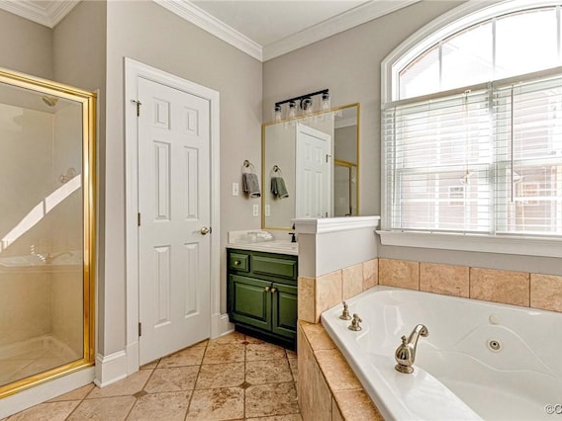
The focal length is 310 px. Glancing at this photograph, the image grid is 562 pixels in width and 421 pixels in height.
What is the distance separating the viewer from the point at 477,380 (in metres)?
1.64

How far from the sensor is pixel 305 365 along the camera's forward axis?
158 centimetres

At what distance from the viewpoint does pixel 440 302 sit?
6.38ft

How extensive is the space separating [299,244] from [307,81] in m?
1.73

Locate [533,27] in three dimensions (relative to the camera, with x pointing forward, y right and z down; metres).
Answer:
(1.88, 1.59, -1.15)

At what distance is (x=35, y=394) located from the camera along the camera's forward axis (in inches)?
71.1

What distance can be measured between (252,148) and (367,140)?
3.83ft

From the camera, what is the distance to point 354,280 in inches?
81.4

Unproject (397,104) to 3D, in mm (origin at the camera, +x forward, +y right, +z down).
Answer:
(2262, 870, -794)

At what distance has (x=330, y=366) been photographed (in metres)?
1.28

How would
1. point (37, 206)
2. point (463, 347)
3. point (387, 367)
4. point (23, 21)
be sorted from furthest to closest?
1. point (23, 21)
2. point (37, 206)
3. point (463, 347)
4. point (387, 367)

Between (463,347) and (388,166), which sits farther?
(388,166)

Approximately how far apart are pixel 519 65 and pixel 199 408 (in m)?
2.83

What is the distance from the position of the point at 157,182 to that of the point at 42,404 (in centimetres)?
149

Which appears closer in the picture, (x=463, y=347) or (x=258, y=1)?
(x=463, y=347)

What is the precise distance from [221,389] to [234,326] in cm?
93

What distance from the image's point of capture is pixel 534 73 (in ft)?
5.73

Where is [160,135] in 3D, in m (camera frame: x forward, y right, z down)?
(2.30, -0.89, -0.55)

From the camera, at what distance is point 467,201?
200cm

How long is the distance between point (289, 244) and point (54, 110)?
1982 millimetres

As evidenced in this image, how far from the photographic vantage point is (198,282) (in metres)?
2.58

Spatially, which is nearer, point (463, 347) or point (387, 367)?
point (387, 367)

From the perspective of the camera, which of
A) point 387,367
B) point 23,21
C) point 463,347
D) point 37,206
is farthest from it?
point 23,21
